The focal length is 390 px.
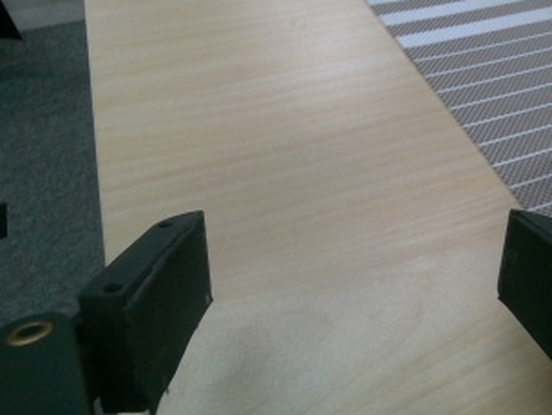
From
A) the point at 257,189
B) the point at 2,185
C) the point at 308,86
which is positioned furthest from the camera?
the point at 2,185

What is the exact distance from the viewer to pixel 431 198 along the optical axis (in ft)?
0.53

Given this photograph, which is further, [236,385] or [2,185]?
[2,185]

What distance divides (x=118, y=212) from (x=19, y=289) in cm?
88.3

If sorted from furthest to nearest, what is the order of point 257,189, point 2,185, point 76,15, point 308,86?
point 76,15 → point 2,185 → point 308,86 → point 257,189

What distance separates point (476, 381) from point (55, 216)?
3.417 ft

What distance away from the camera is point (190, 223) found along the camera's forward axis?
90mm

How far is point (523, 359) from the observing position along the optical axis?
125mm

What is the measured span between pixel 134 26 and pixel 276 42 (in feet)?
0.27

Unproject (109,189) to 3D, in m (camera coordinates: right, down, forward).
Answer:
(-0.070, -0.008, 0.174)

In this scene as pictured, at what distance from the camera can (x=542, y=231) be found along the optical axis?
78mm

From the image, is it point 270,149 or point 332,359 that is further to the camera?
point 270,149

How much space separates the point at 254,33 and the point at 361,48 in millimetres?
62

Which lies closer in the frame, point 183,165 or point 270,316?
point 270,316

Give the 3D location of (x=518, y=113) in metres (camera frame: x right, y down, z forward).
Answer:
(0.122, -0.048, 0.186)

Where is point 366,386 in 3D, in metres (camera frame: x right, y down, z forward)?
(0.030, 0.059, 0.125)

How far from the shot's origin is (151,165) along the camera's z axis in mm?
180

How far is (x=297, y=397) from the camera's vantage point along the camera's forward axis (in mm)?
125

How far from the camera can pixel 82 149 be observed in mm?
1093

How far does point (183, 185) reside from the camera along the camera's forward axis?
0.566ft

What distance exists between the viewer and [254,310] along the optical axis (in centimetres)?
14.2

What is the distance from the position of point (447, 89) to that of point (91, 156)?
104.9cm
